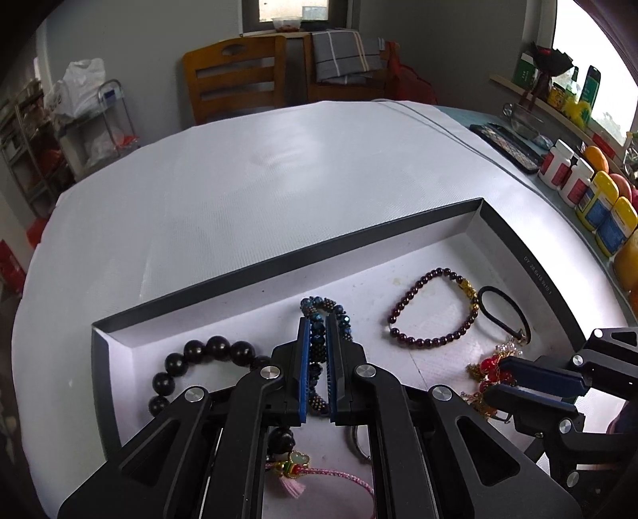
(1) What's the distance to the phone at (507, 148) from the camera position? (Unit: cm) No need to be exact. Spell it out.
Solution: Thirty-three centimetres
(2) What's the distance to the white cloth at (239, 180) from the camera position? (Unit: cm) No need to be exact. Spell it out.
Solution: Twenty-three centimetres
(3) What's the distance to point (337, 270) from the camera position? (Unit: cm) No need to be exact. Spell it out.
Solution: Fifteen centimetres
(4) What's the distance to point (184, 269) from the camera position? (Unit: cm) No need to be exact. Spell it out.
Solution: Seventeen centimetres
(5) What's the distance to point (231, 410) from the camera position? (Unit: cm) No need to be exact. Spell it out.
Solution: Six centimetres
